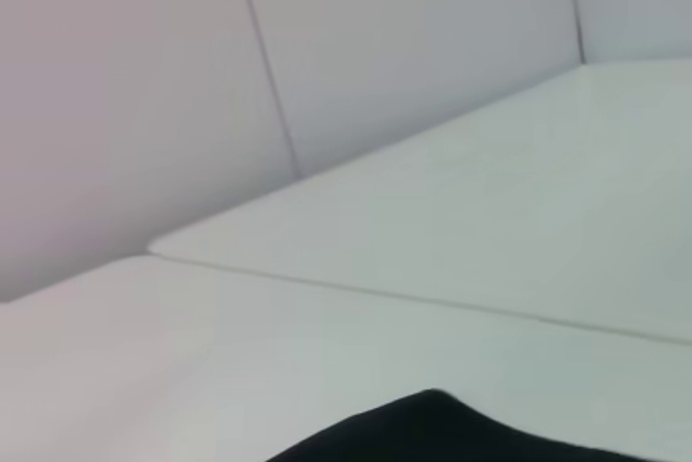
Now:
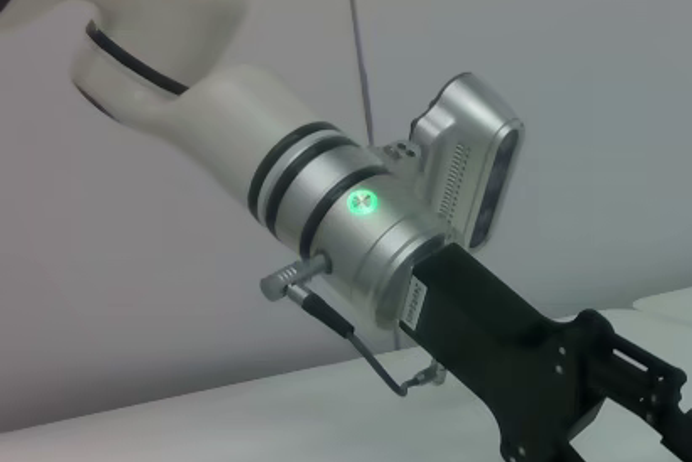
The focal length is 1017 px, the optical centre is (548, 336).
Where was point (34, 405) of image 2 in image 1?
out of view
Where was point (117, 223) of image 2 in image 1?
out of view
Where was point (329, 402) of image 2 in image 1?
out of view
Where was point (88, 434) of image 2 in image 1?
out of view
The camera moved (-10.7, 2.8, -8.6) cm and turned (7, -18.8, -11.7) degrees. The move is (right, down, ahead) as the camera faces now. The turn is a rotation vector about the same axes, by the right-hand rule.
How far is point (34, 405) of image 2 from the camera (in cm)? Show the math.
In image 1: out of view, so can't triangulate
Depth: about 75.8 cm
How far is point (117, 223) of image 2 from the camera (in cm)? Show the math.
In image 1: out of view, so can't triangulate
Depth: about 76.1 cm
